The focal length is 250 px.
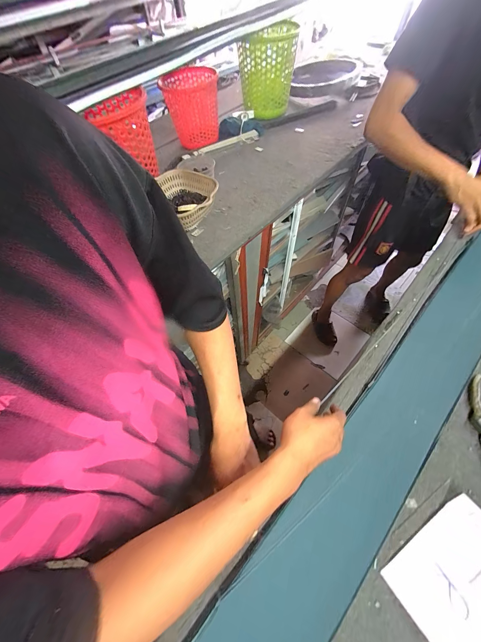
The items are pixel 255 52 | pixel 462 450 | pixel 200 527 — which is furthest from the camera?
pixel 255 52

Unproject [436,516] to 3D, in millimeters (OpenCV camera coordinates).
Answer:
(335, 334, 427)

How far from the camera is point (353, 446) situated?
501mm

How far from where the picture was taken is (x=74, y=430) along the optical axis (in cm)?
22.2

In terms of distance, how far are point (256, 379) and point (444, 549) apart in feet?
3.87

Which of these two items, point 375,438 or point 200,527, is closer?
point 200,527

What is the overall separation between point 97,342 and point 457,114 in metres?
1.17

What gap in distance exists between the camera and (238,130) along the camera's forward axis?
0.94 meters

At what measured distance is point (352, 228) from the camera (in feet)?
6.14

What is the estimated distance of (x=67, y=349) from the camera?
19.4cm

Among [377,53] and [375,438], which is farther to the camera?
[377,53]

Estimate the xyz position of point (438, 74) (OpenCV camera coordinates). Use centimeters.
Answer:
(54.5, -68.1, 68.9)

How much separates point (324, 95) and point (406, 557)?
159.5 centimetres

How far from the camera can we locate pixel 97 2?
114.0cm

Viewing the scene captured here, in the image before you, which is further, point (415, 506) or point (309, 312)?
point (309, 312)

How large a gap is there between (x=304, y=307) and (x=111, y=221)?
167.8 centimetres

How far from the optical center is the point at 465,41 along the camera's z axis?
0.60 m

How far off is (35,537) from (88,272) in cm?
23.4

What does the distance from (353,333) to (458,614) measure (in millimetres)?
1419

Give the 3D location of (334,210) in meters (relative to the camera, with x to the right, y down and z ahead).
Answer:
(0.494, -0.579, 1.309)

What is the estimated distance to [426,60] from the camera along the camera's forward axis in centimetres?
67.3

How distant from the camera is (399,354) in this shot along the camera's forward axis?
0.60m

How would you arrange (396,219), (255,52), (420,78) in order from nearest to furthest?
1. (420,78)
2. (255,52)
3. (396,219)
